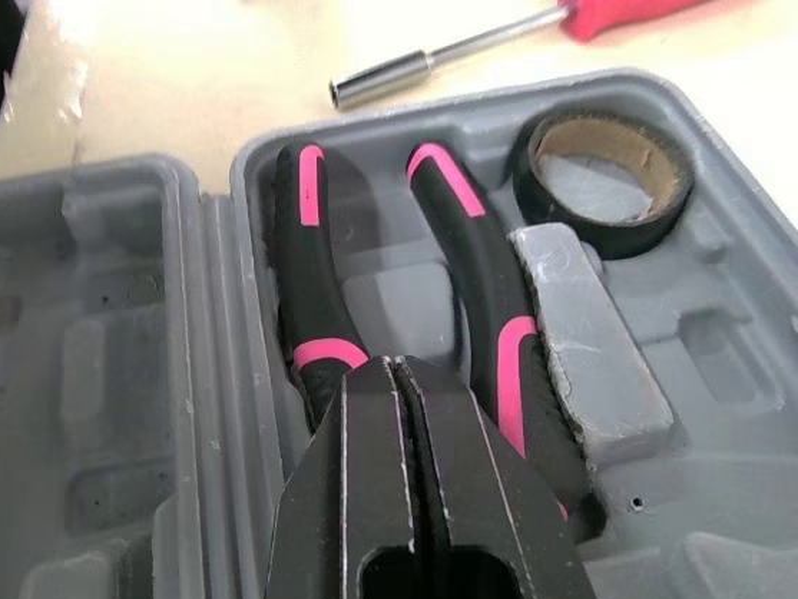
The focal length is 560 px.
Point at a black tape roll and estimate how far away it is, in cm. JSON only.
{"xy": [628, 142], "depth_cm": 13.3}
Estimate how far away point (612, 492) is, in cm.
9.8
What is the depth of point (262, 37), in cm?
18.9
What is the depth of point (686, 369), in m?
0.110
